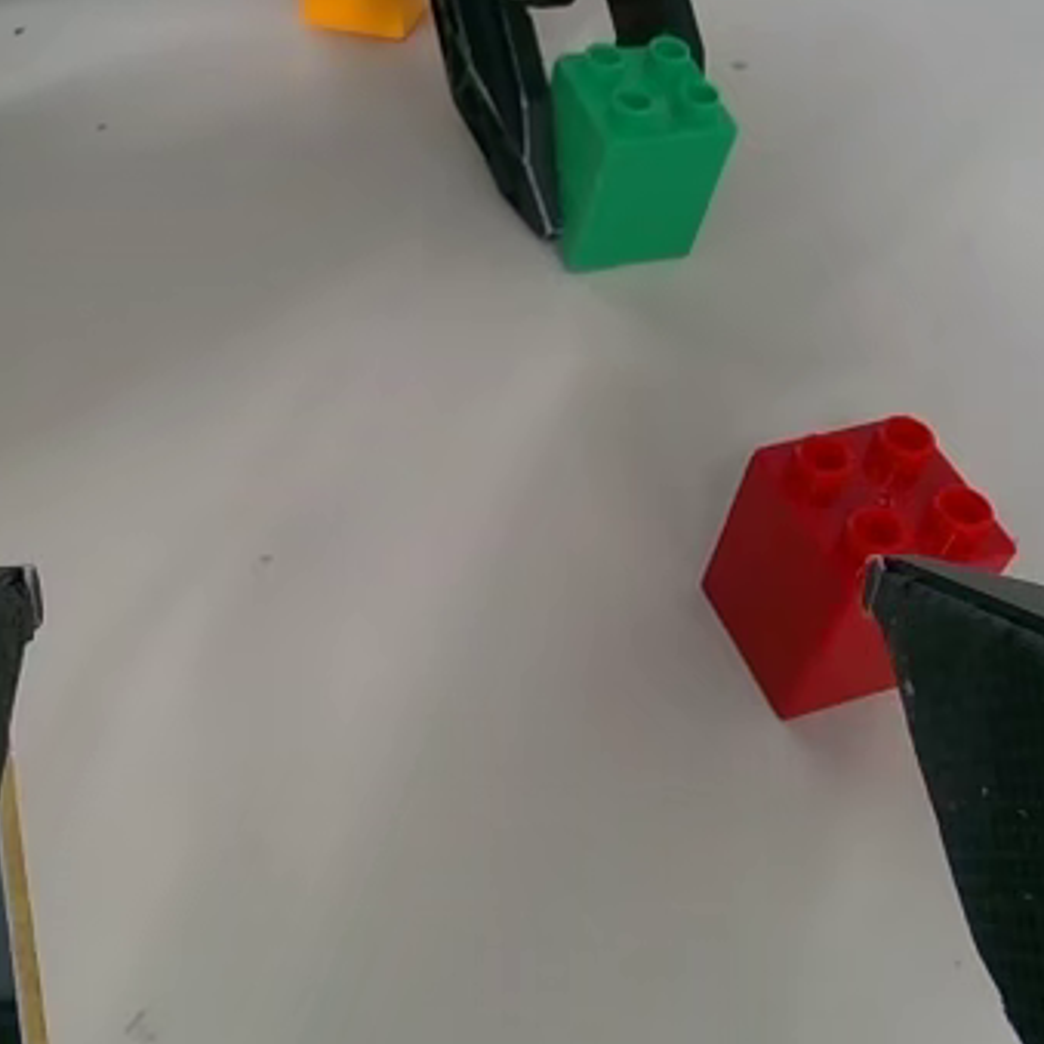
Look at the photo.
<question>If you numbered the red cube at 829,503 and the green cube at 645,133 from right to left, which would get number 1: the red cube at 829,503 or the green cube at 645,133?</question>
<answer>The red cube</answer>
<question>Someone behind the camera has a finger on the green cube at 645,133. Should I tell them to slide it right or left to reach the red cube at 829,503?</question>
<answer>Right</answer>
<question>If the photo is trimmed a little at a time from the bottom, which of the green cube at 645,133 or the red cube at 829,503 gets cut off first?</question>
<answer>The red cube</answer>
